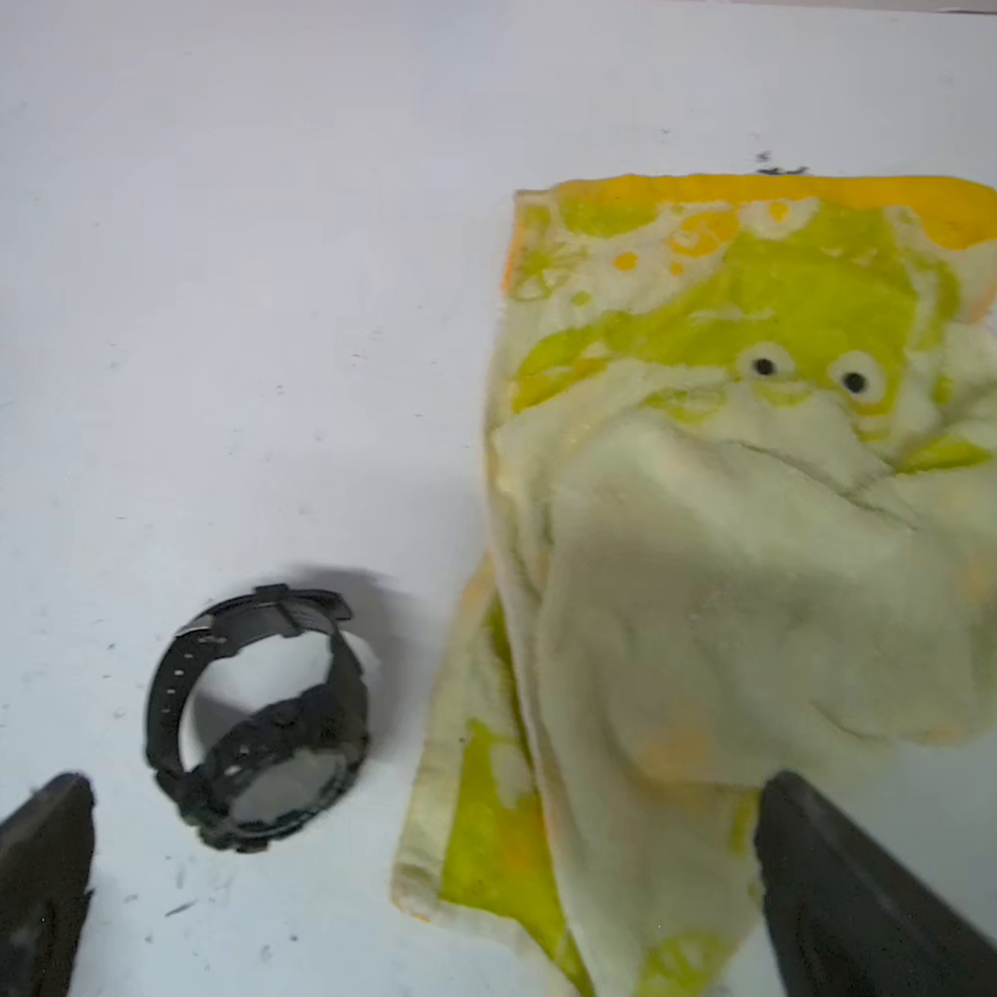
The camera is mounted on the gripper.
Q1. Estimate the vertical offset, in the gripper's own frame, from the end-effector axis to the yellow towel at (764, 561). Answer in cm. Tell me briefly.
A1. Move 5.6 cm down.

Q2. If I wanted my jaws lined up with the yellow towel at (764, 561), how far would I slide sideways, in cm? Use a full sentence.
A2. Taken left-right from the claw, the yellow towel at (764, 561) is located 11.8 cm to the right.

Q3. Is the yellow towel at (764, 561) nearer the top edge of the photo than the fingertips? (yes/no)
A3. Yes.

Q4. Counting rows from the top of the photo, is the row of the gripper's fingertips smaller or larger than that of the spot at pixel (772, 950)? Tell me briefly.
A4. The row number is smaller for the gripper's fingertips.

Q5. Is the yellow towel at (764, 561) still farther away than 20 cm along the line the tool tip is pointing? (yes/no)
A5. No.

